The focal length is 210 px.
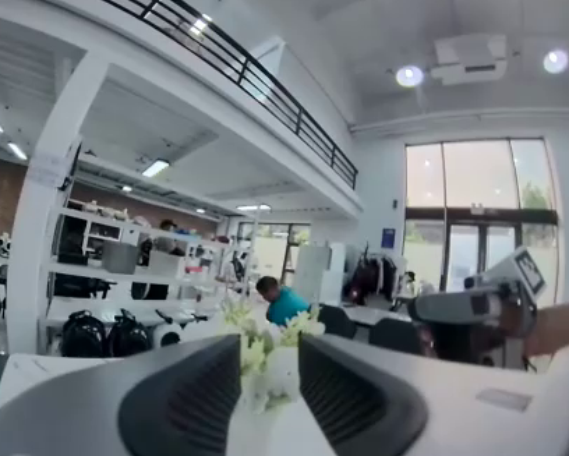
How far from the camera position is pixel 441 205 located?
4.357m

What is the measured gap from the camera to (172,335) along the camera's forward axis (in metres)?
1.454

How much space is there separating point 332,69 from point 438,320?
5.673 metres

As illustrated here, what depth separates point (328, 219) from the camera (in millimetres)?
5708

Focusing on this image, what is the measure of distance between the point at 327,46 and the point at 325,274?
17.745 feet

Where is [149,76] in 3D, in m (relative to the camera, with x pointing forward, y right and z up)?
(1.376, -1.126, 1.319)

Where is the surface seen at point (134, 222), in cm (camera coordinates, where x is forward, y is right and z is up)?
(160.3, -131.8, 5.7)

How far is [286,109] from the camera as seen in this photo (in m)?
3.284

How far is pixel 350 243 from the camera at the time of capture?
17.134 feet

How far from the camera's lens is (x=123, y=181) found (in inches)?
70.40

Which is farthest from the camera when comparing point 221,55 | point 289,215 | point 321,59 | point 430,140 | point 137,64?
point 289,215

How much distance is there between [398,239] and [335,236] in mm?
1572

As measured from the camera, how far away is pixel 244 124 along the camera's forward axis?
7.357ft

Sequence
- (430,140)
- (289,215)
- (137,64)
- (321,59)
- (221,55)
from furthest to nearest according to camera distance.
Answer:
(289,215) → (430,140) → (321,59) → (221,55) → (137,64)

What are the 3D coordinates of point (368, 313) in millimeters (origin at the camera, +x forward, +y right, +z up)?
(1927, 841, -835)

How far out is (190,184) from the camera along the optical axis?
16.654ft

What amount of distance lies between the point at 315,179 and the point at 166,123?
2422 mm

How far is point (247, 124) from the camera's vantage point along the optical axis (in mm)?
2270

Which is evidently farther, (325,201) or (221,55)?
(325,201)

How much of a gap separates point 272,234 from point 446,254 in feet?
16.078

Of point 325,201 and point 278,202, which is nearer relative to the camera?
point 325,201

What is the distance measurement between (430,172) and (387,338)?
15.905ft
